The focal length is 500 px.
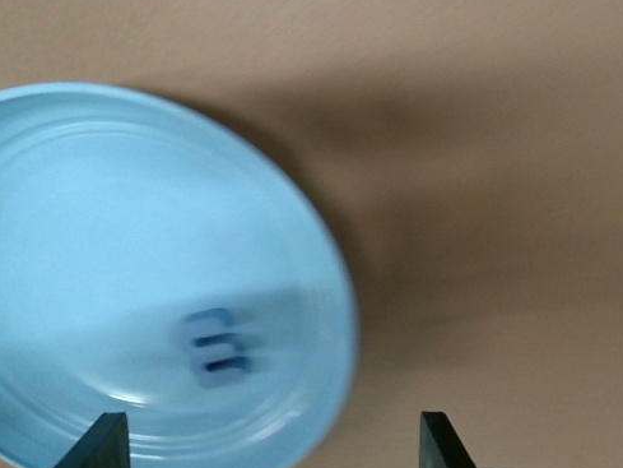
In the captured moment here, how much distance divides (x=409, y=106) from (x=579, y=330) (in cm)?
12.5

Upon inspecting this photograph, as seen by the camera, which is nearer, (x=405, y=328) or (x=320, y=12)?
(x=320, y=12)

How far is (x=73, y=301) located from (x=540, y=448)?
0.235 meters

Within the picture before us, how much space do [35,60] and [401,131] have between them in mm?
143

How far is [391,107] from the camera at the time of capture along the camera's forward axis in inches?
7.29

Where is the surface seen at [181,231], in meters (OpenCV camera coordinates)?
(-0.054, -0.001, 0.204)

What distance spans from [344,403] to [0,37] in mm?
213

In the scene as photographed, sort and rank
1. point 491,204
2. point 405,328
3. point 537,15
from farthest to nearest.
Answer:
point 405,328
point 491,204
point 537,15

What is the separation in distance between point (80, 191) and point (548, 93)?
7.29 inches

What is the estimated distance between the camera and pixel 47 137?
0.620ft

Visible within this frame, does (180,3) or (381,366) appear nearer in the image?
(180,3)

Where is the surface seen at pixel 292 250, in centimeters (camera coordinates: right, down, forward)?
(-0.8, 0.7, 19.8)

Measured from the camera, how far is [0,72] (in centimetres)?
18.9

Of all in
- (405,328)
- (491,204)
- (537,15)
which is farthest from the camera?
(405,328)

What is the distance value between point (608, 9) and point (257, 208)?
5.58 inches

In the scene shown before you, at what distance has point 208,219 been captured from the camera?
20.0 cm

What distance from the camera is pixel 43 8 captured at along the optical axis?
17.9 centimetres

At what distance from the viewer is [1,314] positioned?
224 mm

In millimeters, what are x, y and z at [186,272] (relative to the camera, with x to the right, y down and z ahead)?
(-54, 16, 211)

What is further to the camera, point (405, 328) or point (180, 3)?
point (405, 328)

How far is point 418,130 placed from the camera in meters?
0.188

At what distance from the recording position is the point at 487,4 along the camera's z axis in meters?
0.170

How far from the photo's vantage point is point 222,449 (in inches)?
9.28
